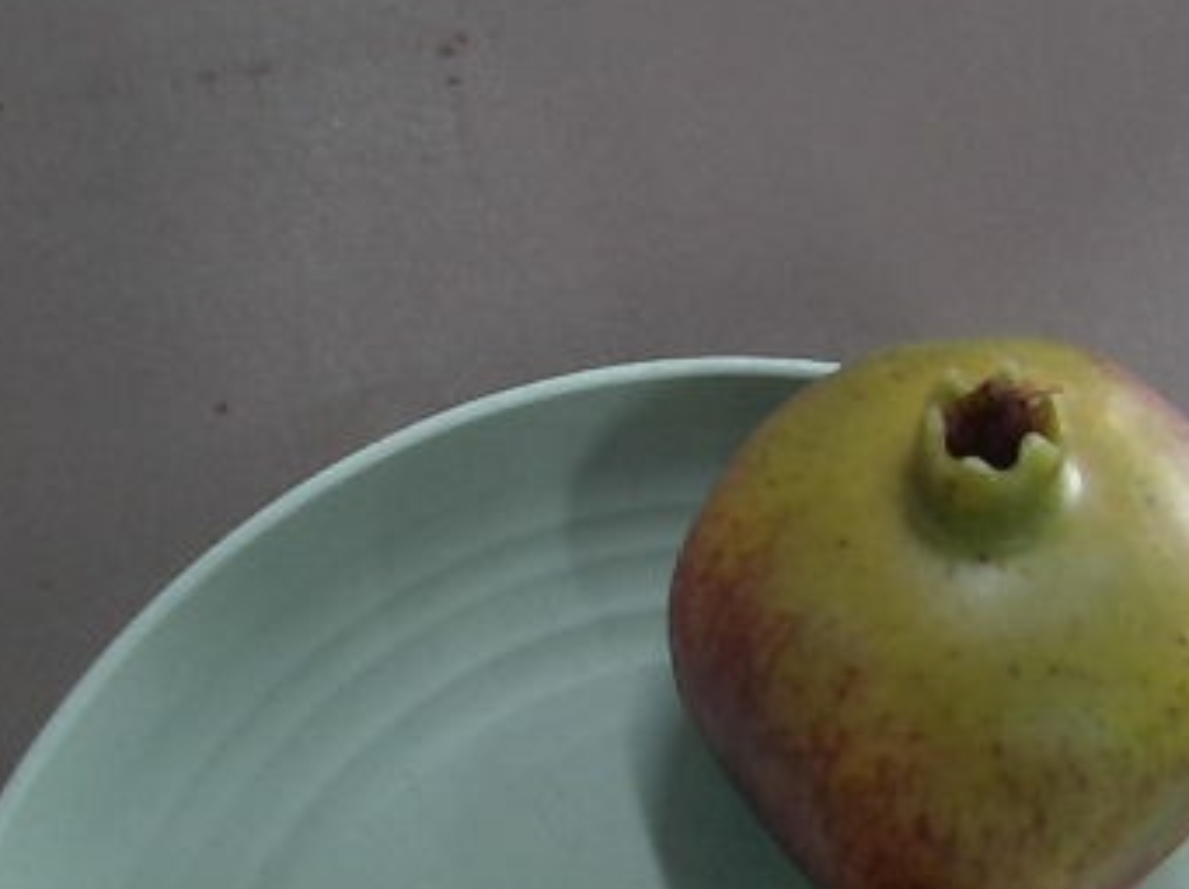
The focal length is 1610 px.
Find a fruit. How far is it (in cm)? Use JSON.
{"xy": [981, 590], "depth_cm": 18.0}
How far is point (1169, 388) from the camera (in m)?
0.281
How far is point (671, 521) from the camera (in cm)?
24.4
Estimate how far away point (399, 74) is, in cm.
27.6
